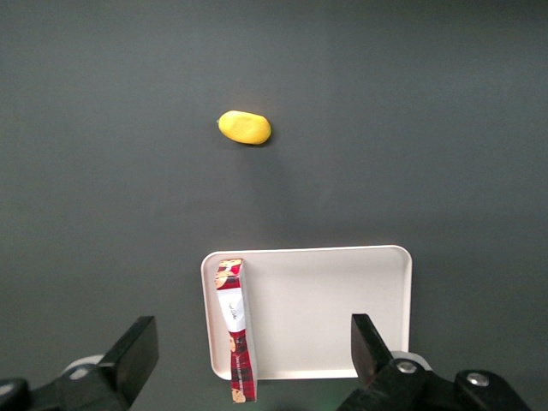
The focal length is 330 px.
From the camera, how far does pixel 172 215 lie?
597 millimetres

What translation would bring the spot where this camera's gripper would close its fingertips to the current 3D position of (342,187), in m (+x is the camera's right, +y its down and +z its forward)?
(0.126, -0.091, 0.411)

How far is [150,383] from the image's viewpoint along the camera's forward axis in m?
0.669

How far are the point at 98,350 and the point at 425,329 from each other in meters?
0.640

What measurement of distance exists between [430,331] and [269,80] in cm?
54.2

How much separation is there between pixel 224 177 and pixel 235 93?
14.1cm

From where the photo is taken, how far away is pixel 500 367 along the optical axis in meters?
0.633

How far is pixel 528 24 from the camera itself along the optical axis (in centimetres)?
51.4

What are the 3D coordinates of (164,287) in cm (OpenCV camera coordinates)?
(-21.1, 14.6, 62.6)

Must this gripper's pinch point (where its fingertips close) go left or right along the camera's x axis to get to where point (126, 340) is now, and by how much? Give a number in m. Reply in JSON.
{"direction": "left", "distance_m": 0.044}

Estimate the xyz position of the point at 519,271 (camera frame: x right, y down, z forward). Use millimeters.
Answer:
(436, 109, 593)

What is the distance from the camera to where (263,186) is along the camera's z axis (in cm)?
58.0

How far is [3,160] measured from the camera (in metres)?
0.589

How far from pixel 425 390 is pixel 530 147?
61.2cm

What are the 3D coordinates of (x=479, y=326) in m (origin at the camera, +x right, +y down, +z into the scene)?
(0.379, 0.218, 0.617)

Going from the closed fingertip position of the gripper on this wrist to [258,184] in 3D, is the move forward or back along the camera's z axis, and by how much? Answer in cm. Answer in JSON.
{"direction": "forward", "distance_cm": 41.6}

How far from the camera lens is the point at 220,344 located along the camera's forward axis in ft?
2.110

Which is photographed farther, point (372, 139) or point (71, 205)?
point (71, 205)

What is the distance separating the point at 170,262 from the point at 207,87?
31.8 cm

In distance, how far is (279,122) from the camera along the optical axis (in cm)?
55.7

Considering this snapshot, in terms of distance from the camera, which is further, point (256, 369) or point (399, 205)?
point (256, 369)

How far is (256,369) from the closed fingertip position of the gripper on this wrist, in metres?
0.518

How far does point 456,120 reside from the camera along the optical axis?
545 millimetres

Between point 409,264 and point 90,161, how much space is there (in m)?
0.595
